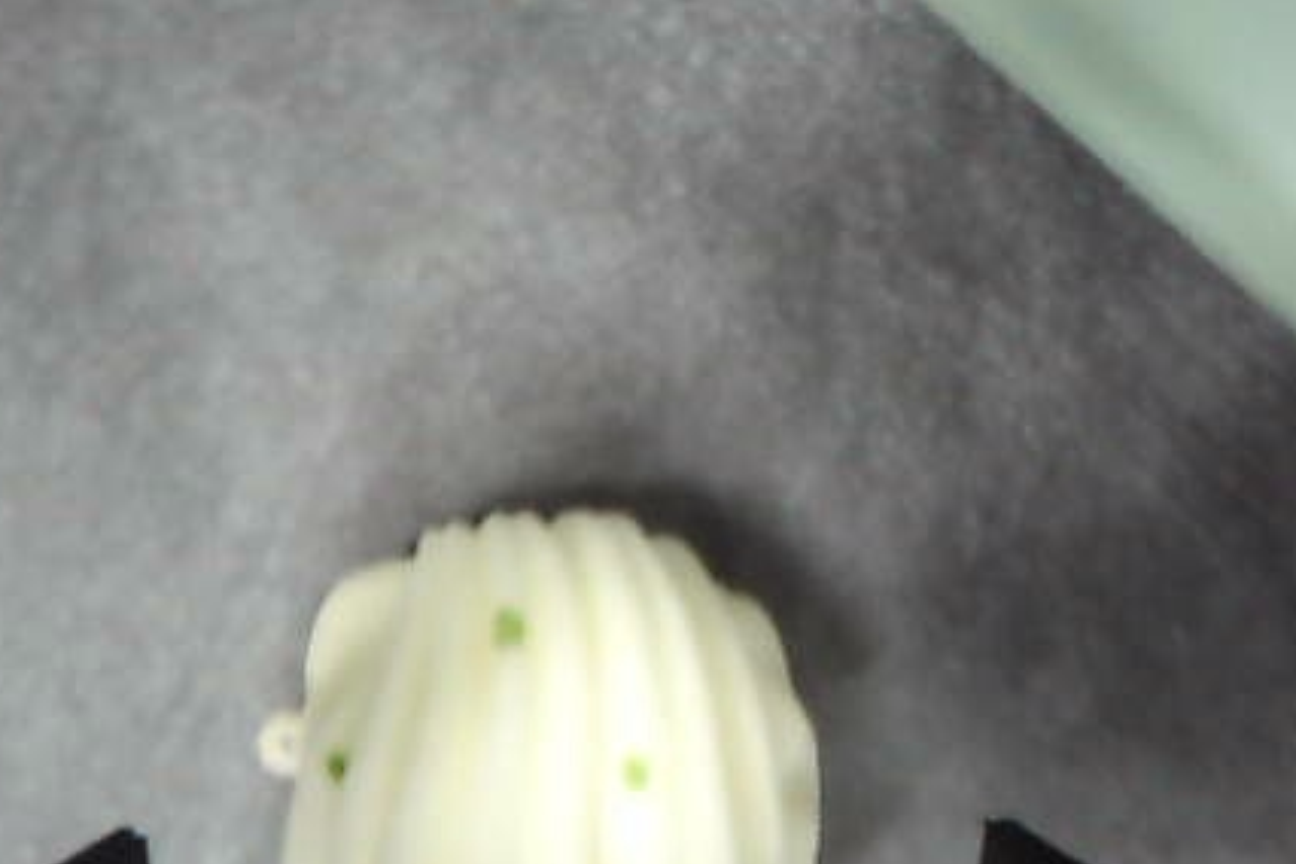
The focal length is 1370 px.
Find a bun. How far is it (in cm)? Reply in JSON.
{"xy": [558, 838], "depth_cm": 12.0}
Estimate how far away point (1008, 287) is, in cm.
13.7
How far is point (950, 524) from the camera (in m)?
0.141
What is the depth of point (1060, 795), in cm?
14.4
